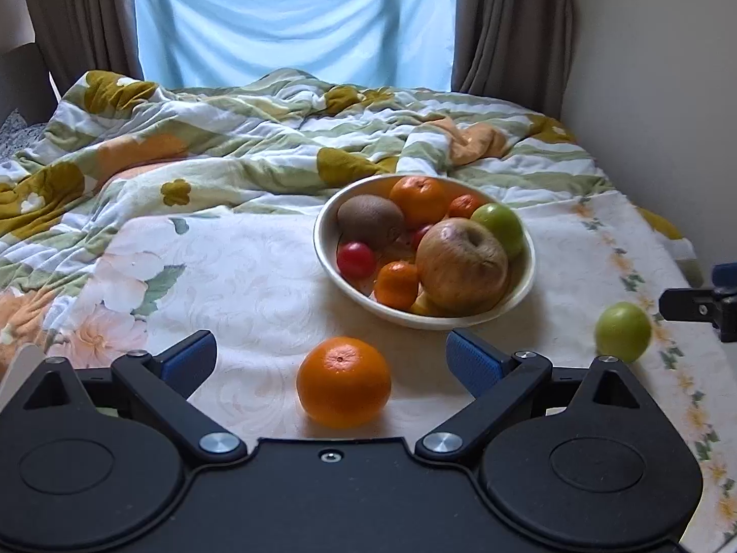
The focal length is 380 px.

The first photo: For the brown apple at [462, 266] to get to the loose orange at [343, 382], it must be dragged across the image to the left.
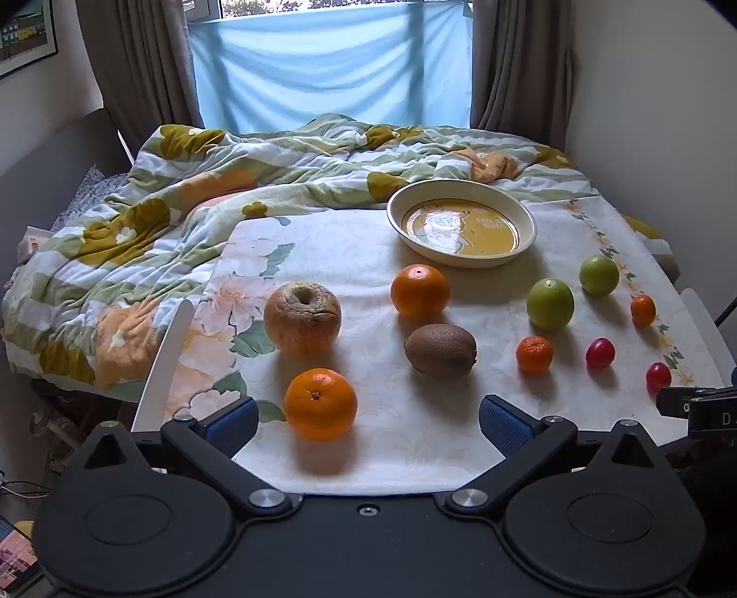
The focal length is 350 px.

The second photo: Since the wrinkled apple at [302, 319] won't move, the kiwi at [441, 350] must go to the left in the image to meet it.
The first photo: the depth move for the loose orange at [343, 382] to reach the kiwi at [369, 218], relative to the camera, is farther
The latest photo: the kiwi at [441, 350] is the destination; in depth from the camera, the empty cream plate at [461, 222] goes closer
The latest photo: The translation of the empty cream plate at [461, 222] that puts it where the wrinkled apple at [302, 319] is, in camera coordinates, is 0.18 meters left, 0.13 meters down and 0.17 meters back.
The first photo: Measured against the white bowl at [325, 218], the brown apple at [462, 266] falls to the right in the image.
